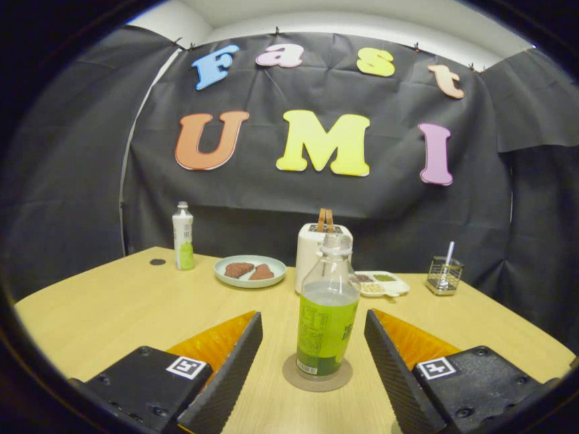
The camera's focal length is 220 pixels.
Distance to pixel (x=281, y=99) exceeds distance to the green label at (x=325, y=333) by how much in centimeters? 57.8 cm.
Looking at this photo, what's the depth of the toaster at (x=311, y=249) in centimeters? 42.5 cm.
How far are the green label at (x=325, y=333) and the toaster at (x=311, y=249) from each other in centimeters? 25.5 cm.
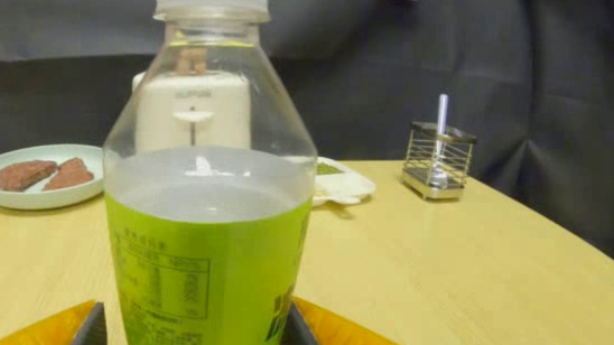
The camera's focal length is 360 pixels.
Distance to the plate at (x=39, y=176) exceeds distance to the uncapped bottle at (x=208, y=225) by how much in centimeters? 28.1 cm.
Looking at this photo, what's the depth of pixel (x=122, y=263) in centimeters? 9.2 cm.
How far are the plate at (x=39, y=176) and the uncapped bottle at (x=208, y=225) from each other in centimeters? 41.8 cm.
